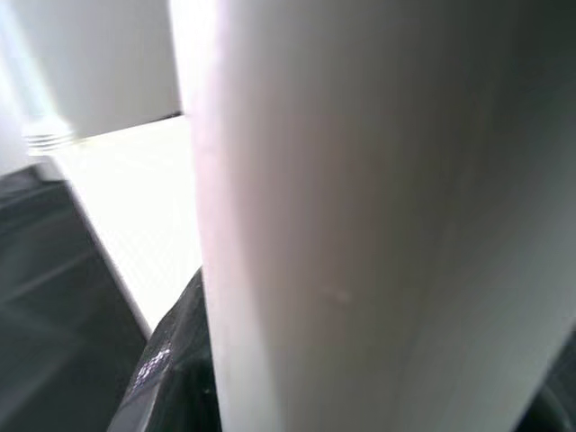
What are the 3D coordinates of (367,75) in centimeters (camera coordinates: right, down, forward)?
(0.8, -1.3, 3.6)

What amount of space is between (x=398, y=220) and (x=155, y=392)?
0.151 ft

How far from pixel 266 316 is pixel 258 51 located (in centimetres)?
3.5

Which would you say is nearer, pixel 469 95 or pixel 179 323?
pixel 469 95

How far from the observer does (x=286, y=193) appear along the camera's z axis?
0.046 m

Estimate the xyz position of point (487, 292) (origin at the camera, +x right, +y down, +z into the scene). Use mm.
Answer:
(26, 11, 48)

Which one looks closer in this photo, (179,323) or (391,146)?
(391,146)

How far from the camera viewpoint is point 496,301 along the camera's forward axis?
49mm

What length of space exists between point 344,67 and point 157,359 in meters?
0.054

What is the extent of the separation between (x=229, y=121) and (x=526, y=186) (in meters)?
0.035

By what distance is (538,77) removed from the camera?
0.034m

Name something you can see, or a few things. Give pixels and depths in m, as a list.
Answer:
- leg [360, 217]: 0.045 m

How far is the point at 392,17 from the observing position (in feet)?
0.107

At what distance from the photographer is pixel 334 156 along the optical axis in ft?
0.137

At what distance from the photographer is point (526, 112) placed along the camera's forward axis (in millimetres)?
37

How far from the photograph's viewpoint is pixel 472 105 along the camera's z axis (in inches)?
1.49

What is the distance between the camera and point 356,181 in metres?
0.042

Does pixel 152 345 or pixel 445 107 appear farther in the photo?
pixel 152 345
